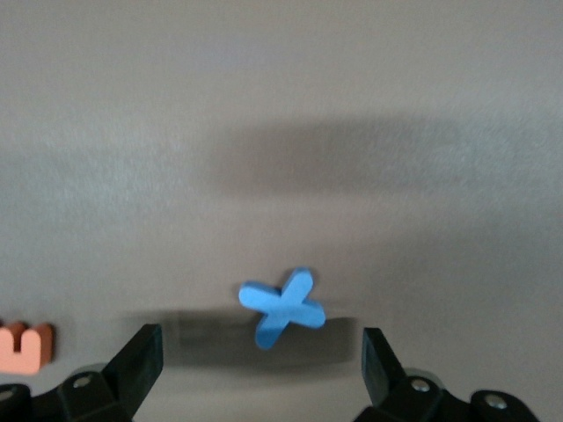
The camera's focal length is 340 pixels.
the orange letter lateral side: Left.
